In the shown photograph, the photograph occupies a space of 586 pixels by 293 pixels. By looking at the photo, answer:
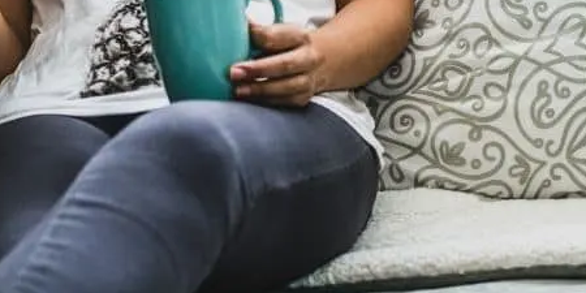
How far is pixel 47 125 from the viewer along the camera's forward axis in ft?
3.70

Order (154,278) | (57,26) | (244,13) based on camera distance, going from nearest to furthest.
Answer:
1. (154,278)
2. (244,13)
3. (57,26)

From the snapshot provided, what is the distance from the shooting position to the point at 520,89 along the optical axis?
53.8 inches

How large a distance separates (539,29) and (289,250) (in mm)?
472

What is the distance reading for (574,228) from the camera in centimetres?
118

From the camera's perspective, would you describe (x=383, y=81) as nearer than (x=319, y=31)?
No

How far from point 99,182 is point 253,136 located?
0.44ft

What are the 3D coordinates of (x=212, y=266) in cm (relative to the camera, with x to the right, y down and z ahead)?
(-6, 9, 94)

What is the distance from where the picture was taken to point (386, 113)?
4.65 feet

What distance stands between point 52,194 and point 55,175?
20 millimetres

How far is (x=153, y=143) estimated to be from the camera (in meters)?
0.91

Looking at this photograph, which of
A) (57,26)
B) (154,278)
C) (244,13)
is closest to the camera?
(154,278)

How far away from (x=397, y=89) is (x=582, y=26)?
0.21 meters

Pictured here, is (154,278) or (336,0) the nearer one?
(154,278)

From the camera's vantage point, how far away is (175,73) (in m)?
1.02

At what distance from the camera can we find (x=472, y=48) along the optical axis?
1.39 m

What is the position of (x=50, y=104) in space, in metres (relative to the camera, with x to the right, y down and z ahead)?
(-0.21, -0.04, 1.17)

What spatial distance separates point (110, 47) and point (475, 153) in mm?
411

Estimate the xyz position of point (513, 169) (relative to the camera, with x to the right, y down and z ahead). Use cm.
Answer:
(23, 2, 136)

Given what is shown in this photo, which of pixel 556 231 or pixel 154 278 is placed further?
pixel 556 231

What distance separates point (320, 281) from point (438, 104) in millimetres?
360

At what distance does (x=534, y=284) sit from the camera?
42.7 inches

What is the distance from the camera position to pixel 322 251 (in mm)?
1094
